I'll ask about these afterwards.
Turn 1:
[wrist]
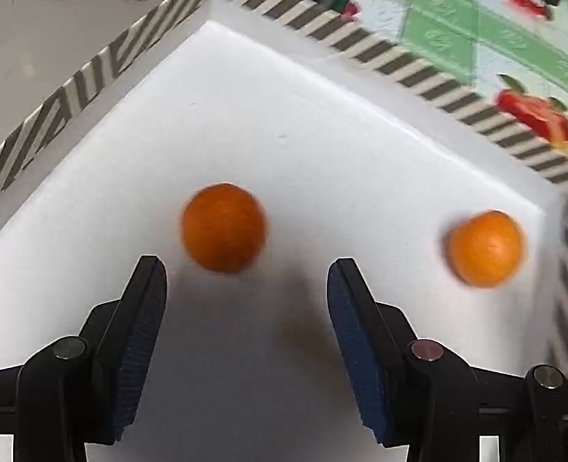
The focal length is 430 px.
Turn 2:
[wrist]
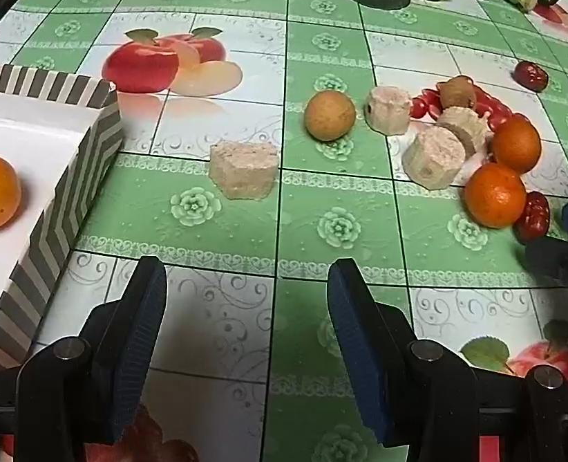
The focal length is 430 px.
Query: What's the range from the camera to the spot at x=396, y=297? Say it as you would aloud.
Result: Eighteen centimetres.
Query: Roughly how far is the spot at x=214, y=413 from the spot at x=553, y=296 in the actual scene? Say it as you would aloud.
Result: Seventeen centimetres.
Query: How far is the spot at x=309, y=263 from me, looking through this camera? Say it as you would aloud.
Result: Nineteen centimetres.
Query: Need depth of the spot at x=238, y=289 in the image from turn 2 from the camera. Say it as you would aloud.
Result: Seventeen centimetres.
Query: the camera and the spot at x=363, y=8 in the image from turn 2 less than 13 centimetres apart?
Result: No.
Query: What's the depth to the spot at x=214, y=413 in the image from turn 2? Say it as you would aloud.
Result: Fifteen centimetres.
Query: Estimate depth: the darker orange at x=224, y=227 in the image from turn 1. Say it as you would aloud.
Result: Fourteen centimetres.
